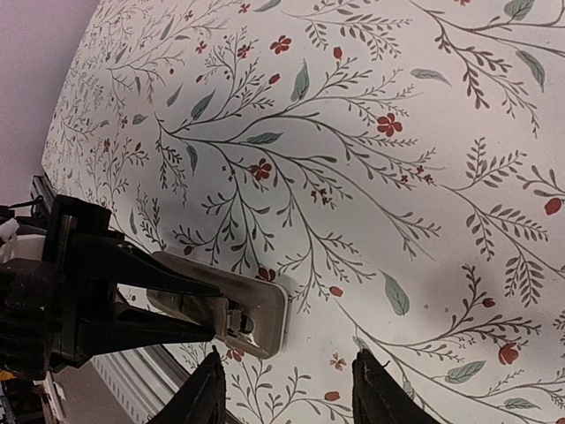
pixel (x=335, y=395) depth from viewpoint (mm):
163
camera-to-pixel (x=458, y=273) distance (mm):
135
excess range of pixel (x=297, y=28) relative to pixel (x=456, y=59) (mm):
56
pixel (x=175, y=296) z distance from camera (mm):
197
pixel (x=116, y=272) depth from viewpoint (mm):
138
